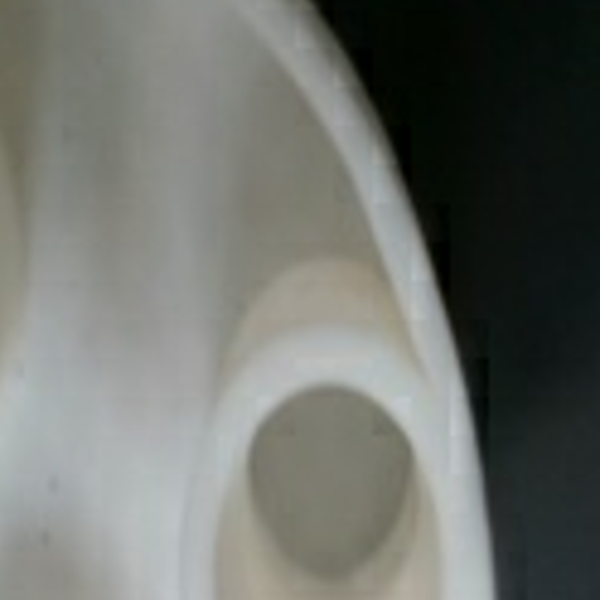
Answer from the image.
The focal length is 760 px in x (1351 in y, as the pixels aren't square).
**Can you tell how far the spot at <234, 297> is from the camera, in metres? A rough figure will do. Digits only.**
0.11

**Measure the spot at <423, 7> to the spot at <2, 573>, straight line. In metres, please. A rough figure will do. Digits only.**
0.08

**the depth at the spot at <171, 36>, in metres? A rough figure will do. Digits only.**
0.11

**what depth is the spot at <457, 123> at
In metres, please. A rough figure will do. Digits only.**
0.11

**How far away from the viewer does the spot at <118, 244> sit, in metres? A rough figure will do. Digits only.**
0.11

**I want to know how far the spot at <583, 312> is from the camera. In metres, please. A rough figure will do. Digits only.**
0.11

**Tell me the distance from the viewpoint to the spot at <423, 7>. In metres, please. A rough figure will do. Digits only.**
0.11

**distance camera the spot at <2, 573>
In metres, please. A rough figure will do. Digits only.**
0.12

